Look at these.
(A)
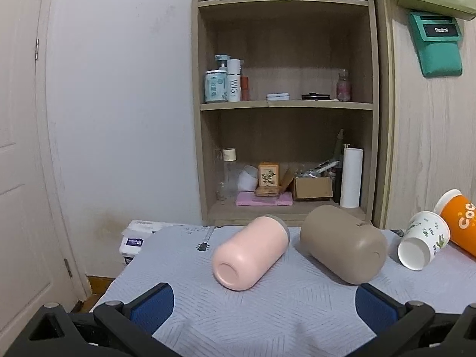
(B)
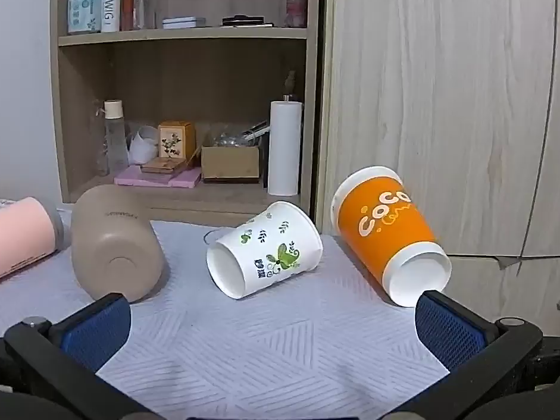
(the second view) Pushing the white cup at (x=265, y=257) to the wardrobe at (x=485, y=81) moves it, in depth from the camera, farther
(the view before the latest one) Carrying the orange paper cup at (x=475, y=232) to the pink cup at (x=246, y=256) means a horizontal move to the left in the frame.
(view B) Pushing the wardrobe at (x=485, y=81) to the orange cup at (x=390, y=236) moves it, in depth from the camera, closer
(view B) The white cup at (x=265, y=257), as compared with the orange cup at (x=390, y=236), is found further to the left in the image.
